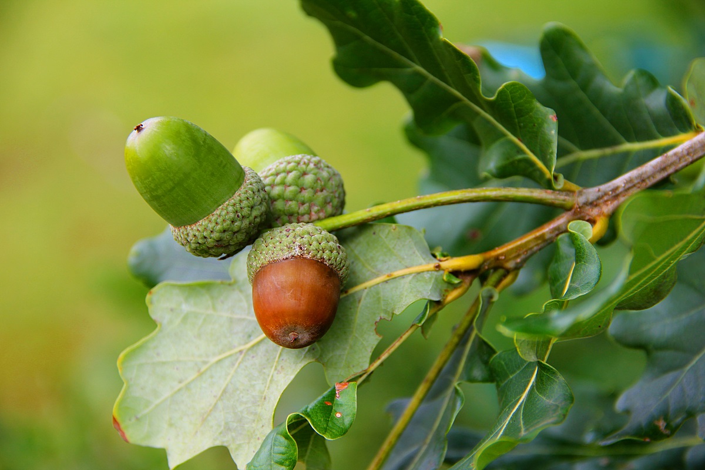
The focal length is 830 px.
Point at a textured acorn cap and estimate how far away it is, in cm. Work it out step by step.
Position in the image: (298, 248)
Edge pixels: (252, 247), (345, 250)
Size in the image = √((345 - 252)² + (250 - 247)²) = 93 px
Actual size ≈ 1.8 cm
Distance from the camera = focal length × actual size / size in the image = 830 × 1.8 / 93 = 16.1 cm
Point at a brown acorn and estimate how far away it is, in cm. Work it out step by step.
Position in the image: (296, 282)
Edge pixels: (291, 347), (301, 223)
Size in the image = √((301 - 291)² + (347 - 223)²) = 124 px
Actual size ≈ 2.4 cm
Distance from the camera = focal length × actual size / size in the image = 830 × 2.4 / 124 = 16.1 cm
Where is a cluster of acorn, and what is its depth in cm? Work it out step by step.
Position in the image: (249, 216)
Edge pixels: (148, 119), (336, 301)
Size in the image = √((336 - 148)² + (301 - 119)²) = 262 px
Actual size ≈ 5.0 cm
Distance from the camera = focal length × actual size / size in the image = 830 × 5.0 / 262 = 15.8 cm
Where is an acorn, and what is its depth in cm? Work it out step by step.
Position in the image: (197, 186)
Edge pixels: (134, 127), (251, 239)
Size in the image = √((251 - 134)² + (239 - 127)²) = 162 px
Actual size ≈ 3.1 cm
Distance from the camera = focal length × actual size / size in the image = 830 × 3.1 / 162 = 15.9 cm
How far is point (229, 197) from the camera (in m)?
0.16
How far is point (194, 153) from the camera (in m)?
0.16
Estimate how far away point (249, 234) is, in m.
0.17
